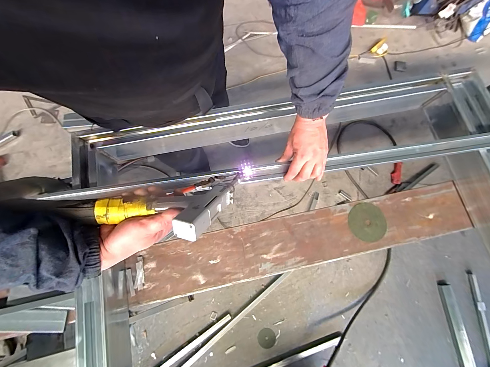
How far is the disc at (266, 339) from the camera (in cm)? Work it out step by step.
Opposite edges: (266, 327), (266, 349)
Physical span ≈ 11.7 cm
Span in the image = 349 - 327 = 22 px
Focal length ≈ 210 px
Distance from the camera = focal length × physical span / span in the image = 210 × 11.7 / 22 = 111.7 cm
